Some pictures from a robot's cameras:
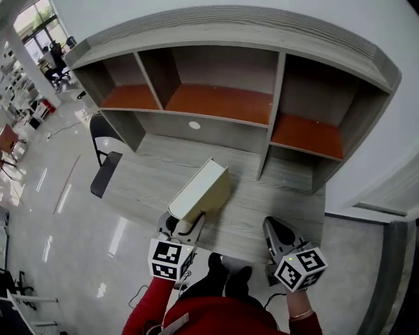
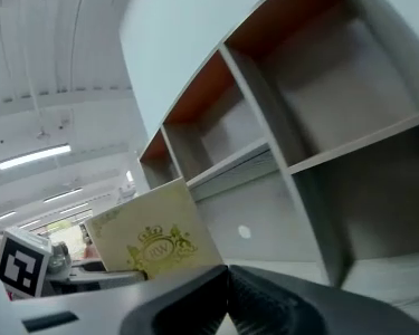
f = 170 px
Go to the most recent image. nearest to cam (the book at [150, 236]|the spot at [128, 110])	book at [150, 236]
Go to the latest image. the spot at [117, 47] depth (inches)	59.2
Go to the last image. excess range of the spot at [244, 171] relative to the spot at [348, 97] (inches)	8.7
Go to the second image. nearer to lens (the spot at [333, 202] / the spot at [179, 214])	spot at [179, 214]
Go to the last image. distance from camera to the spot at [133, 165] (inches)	156.4
